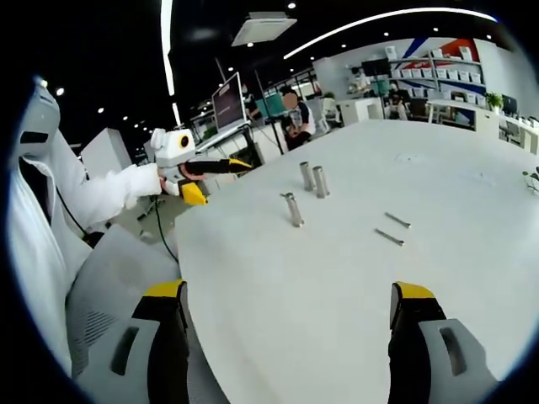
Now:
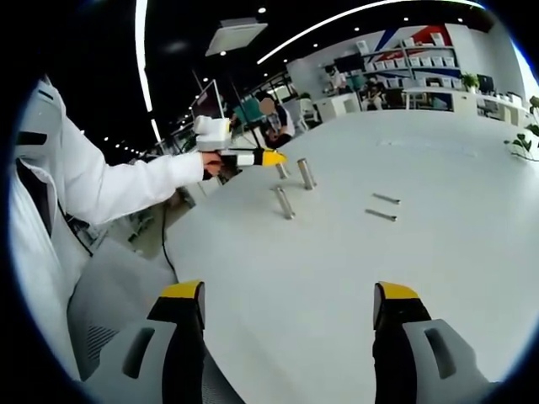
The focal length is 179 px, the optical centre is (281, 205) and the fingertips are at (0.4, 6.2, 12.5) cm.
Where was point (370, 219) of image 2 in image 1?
[378, 239]
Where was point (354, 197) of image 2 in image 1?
[365, 213]
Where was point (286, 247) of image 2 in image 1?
[290, 257]
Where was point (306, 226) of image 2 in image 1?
[314, 237]
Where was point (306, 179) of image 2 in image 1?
[319, 187]
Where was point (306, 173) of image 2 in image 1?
[319, 181]
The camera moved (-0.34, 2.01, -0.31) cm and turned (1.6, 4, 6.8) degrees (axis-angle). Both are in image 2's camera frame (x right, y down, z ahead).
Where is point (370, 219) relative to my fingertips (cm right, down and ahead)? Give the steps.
Same point in image 1: (378, 239)
Lens distortion: too large to triangulate
Depth by eye ≈ 23.7 cm
Right of the camera ≈ 12.9 cm
Down from the camera ≈ 1.9 cm
Offset = (right, down, depth) − fingertips = (12.9, 1.9, 23.7) − (0.4, 6.2, 12.5) = (12.5, -4.3, 11.2) cm
Would closing now pinch that exact spot? no
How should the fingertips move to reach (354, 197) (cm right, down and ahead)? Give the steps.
Same point in image 1: (365, 213)
Lens distortion: small
With the camera's turn undone = (365, 213) rotated by (-1.6, -4, -6.8) degrees = (351, 209)
Parallax in y = 209 − 197 = 12 px
Pixels from centre = 209 − 205 = 4 px
Depth = (focal length × move down − pixels from centre × move ahead) / parallax = (179 × 2.01 − 4 × (-0.31)) / 12 = (359.79 − (-1.24)) / 12 = 361.03 / 12 = 30.1 cm
Right of the camera ≈ 13.1 cm
Down from the camera ≈ -1.5 cm
Offset = (right, down, depth) − fingertips = (13.1, -1.5, 30.1) − (0.4, 6.2, 12.5) = (12.7, -7.7, 17.6) cm
Would closing now pinch that exact spot? no
